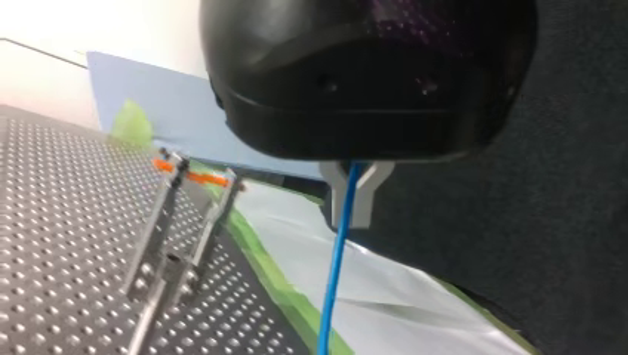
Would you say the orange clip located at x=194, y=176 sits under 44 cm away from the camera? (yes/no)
Yes.
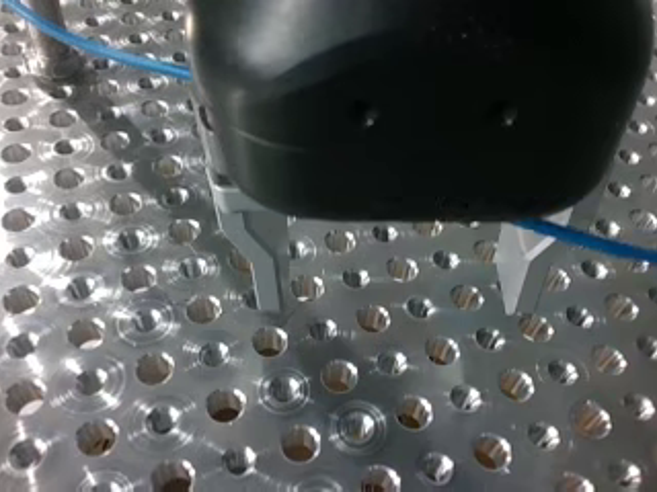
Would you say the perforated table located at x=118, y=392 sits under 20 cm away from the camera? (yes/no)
Yes.
